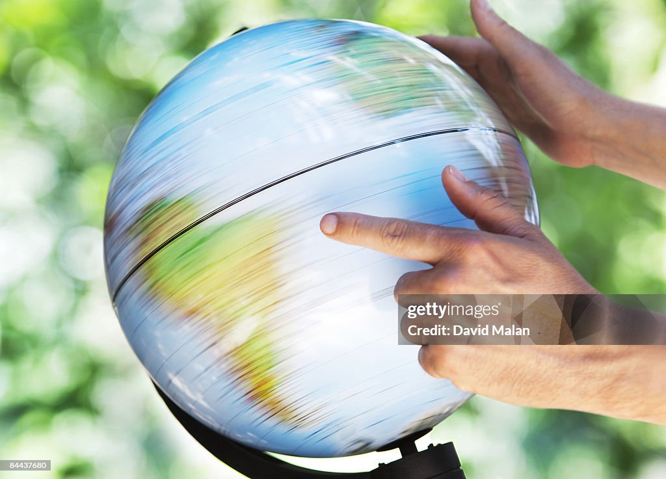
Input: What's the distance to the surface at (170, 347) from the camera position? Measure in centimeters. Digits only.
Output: 66.7
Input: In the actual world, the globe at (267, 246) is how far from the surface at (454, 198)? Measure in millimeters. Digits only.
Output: 129
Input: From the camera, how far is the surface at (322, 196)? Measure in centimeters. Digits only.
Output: 62.5
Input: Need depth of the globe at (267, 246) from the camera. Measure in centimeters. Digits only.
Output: 62.2
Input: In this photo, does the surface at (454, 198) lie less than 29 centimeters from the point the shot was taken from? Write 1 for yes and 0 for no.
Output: 0
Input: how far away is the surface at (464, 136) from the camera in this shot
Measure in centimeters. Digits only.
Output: 67.1
